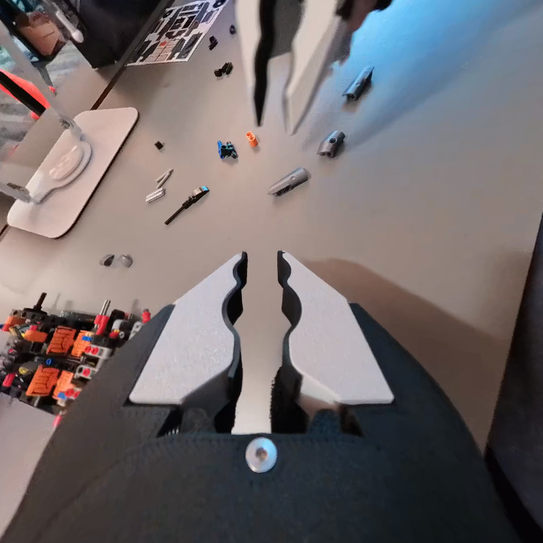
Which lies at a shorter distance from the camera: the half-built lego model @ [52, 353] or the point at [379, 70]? The half-built lego model @ [52, 353] is nearer the lens.
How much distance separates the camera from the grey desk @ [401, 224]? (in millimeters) Maybe 192 millimeters.
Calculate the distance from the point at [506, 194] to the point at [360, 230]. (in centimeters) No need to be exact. It's about 9 centimeters.
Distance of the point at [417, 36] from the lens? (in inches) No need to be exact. Looks like 10 inches.
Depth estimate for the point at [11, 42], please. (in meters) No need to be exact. Around 0.29 meters.
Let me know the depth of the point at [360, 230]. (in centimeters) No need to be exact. It's 20 centimeters away.
